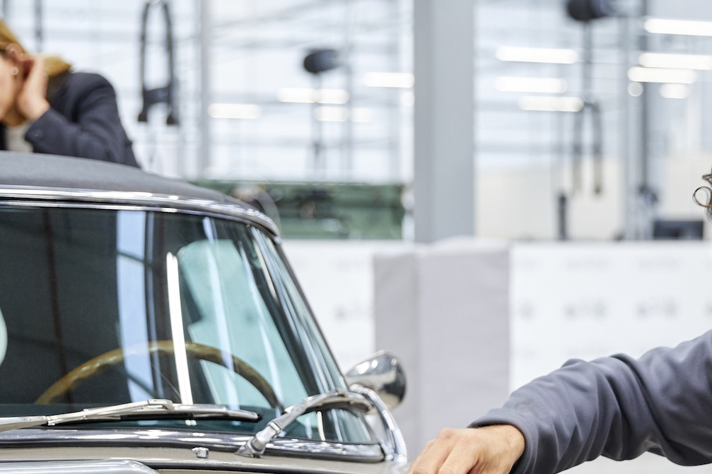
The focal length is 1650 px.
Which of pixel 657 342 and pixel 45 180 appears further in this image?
pixel 657 342

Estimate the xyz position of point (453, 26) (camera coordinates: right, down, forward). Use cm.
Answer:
(46, -99, 779)

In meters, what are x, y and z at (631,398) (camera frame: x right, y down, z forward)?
(0.48, 0.28, 2.87)

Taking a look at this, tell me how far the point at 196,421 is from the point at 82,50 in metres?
27.3

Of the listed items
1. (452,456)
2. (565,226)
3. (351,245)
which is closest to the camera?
(452,456)

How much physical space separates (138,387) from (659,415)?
0.93 meters

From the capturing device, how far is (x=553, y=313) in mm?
12081

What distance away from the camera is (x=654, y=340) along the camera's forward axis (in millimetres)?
12170

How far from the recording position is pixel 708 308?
39.8 feet

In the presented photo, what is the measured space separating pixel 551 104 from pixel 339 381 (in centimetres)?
2429

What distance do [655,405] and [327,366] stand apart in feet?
2.47

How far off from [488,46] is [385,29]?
145 inches

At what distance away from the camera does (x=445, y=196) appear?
25.4 feet

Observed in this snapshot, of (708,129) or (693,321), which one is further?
(708,129)

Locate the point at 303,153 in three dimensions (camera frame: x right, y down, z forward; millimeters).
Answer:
(-1044, -1666, 33190)

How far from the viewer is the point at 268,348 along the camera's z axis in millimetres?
3242

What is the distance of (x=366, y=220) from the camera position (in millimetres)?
12312

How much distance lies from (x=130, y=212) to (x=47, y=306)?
11.4 inches

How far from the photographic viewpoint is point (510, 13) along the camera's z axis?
31929 millimetres

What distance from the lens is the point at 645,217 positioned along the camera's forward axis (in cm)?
1711

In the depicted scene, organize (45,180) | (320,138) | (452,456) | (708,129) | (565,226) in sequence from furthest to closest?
1. (708,129)
2. (320,138)
3. (565,226)
4. (45,180)
5. (452,456)

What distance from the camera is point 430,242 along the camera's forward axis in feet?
25.3
